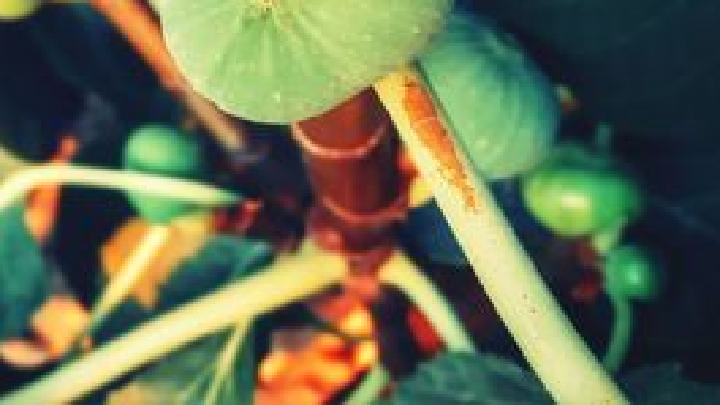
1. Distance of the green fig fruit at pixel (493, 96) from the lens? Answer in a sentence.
The z-distance from the camera to the green fig fruit at pixel (493, 96) is 303 mm.
